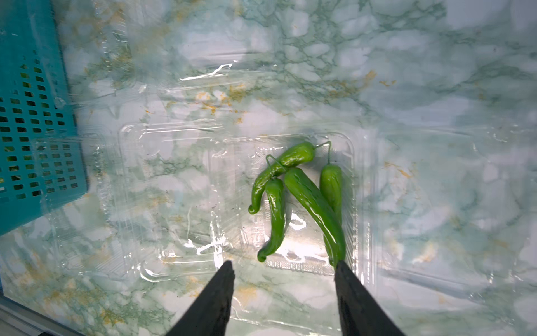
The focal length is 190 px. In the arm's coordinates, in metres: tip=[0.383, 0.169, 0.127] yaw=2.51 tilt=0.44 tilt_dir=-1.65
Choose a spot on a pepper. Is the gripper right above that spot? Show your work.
Pepper: at (301, 186)
Where the gripper would land: (303, 205)
Offset right in the image ≈ 0.001 m
Offset up in the image ≈ 0.027 m
Image right, in the arm's axes = (cos(yaw), sin(yaw)) = (cos(2.51), sin(2.51)) = (-0.807, 0.590)
Image up, in the arm's axes = (-sin(yaw), cos(yaw)) = (-0.590, -0.807)
Move = offset right × image right + offset up × image up = 0.001 × (-0.807, 0.590) + 0.027 × (-0.590, -0.807) = (-0.017, -0.021) m
New position = tip + move = (0.383, 0.169) + (-0.017, -0.021) = (0.366, 0.148) m
Length of the move = √((-0.017)² + (-0.021)²) = 0.027 m
Lined up (within 0.02 m)? 0.027 ≥ 0.02, so no
